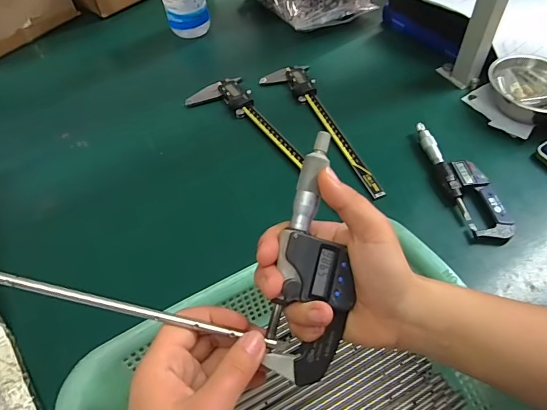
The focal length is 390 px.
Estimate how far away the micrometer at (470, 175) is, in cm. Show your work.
Opposite edges: (421, 122), (493, 241)
True span ≈ 17.0 cm
Span in pixels = √((493 − 421)² + (241 − 122)²) = 139 px
Distance from the camera = focal length × true span ÷ span in pixels = 390 × 17.0 ÷ 139 = 47.7 cm
